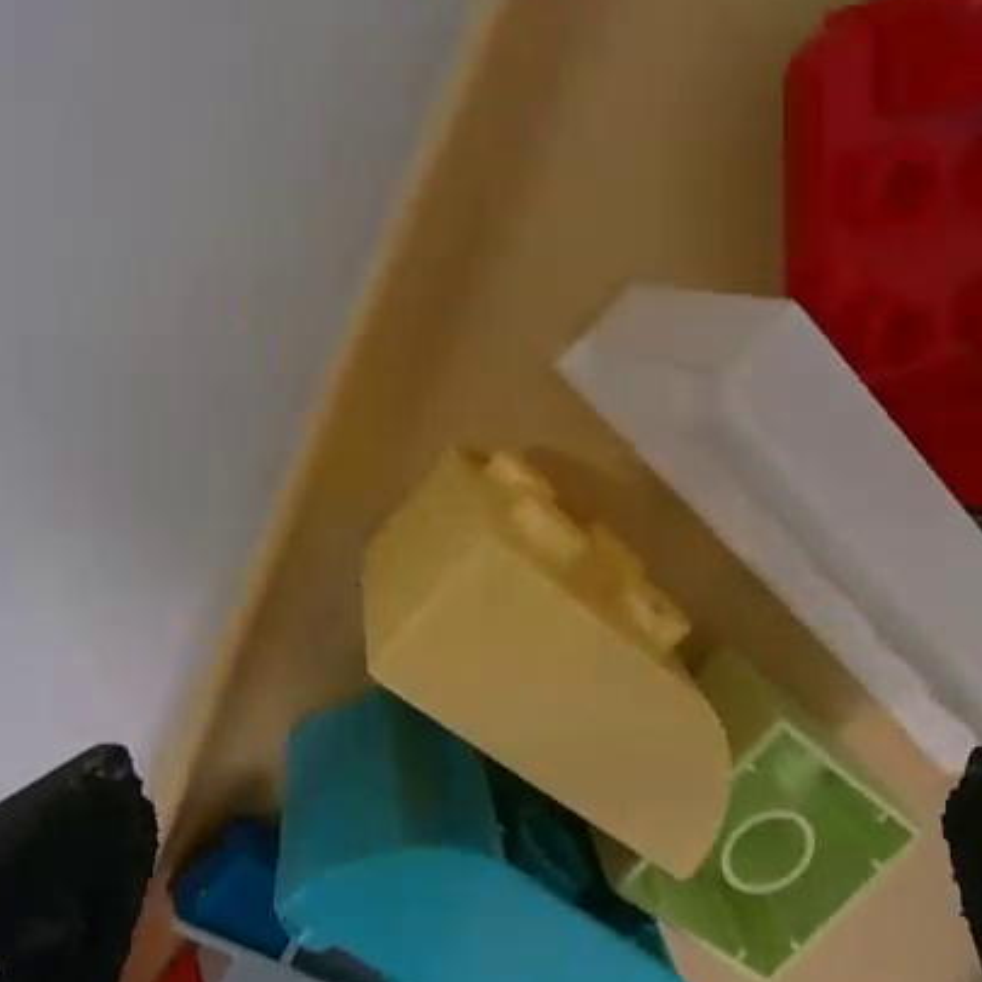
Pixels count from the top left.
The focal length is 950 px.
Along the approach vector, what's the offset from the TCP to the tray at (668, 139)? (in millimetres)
53 mm.

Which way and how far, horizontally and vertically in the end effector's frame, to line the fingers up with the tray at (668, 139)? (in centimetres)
Right by 1.5 cm and up by 5.7 cm.

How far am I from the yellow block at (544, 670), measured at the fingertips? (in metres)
0.013 m.

